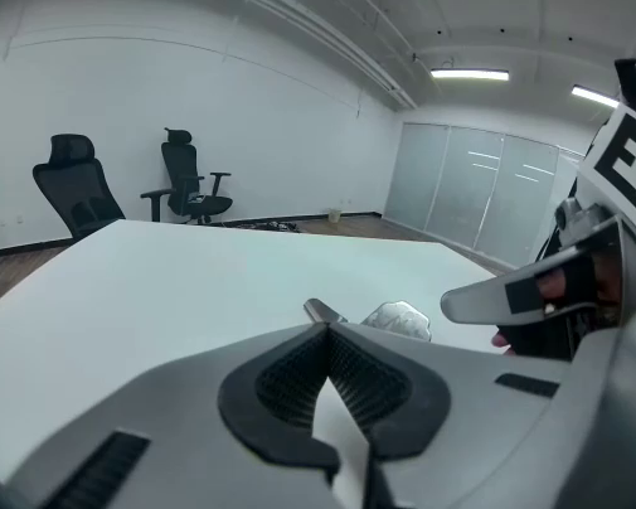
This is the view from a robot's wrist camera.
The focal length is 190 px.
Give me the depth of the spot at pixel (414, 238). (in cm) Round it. 350 cm
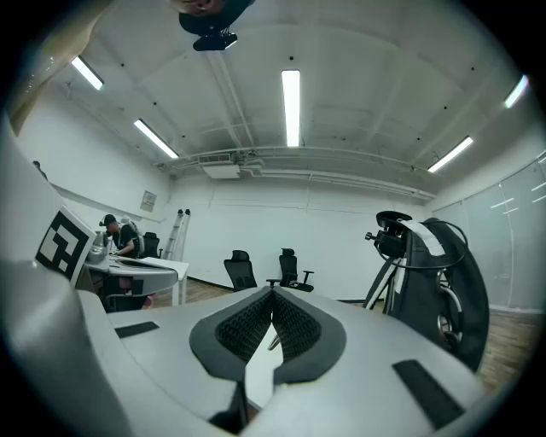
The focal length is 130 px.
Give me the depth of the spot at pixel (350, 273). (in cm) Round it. 254 cm
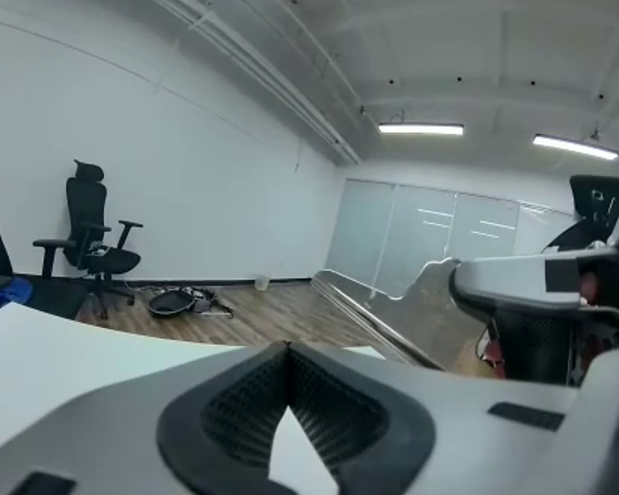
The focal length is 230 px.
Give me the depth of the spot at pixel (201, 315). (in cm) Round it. 205 cm
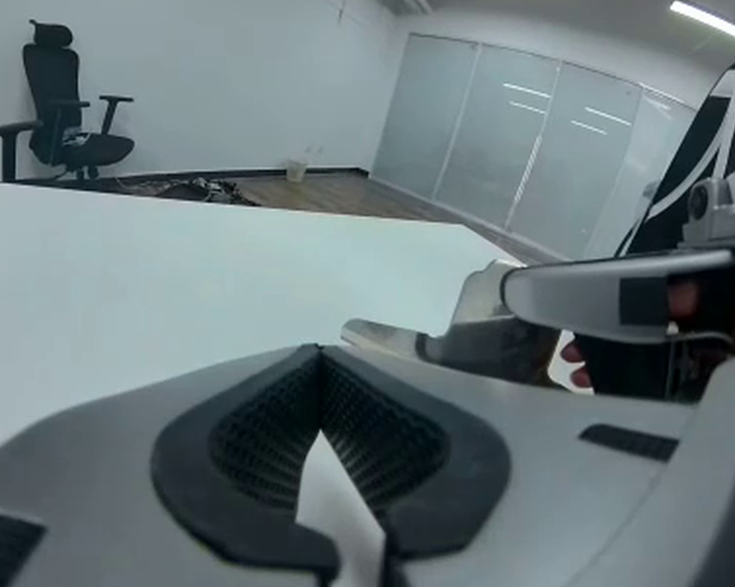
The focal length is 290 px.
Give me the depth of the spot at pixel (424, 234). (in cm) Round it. 52 cm
